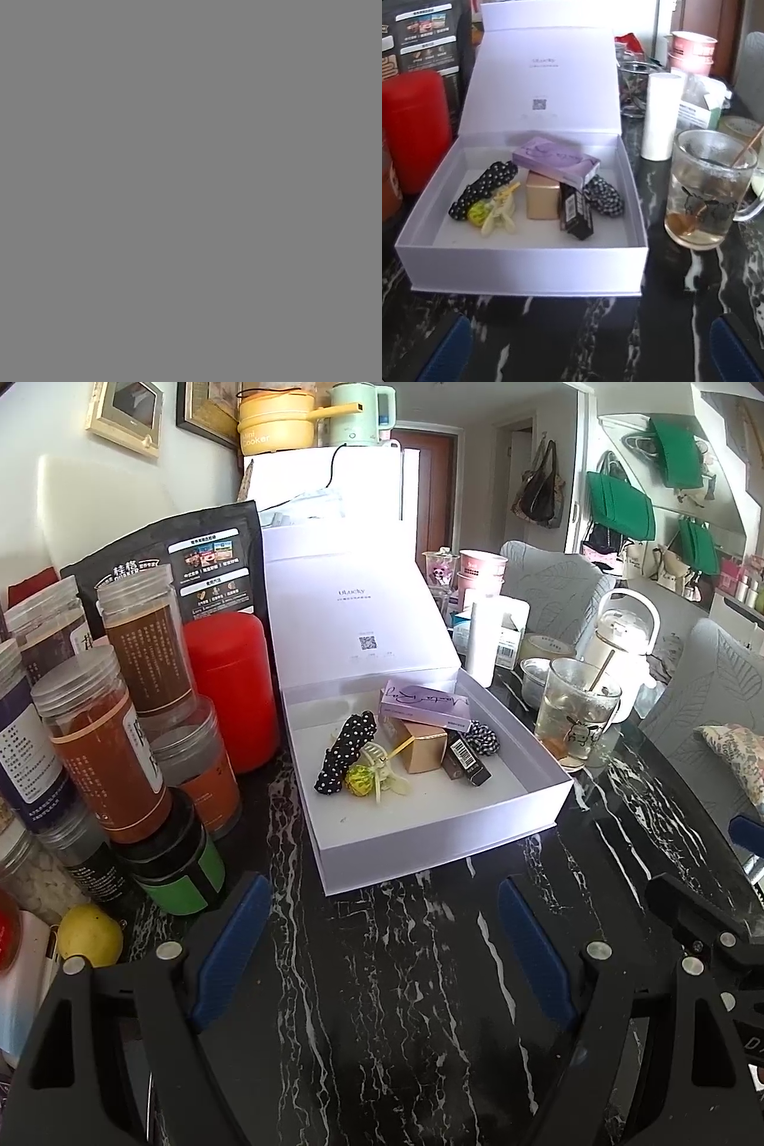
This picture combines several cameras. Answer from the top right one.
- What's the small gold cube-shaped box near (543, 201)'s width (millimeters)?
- Close to 37 millimeters.
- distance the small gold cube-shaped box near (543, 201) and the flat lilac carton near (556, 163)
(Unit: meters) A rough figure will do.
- Close to 0.04 meters.
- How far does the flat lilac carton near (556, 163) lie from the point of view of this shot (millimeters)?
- Maybe 355 millimeters.
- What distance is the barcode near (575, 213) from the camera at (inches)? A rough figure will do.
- Roughly 13 inches from the viewpoint.
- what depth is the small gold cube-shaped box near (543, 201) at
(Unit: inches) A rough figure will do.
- Depth: 14 inches.
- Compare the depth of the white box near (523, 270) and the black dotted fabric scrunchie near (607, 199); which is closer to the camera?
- The white box is closest.
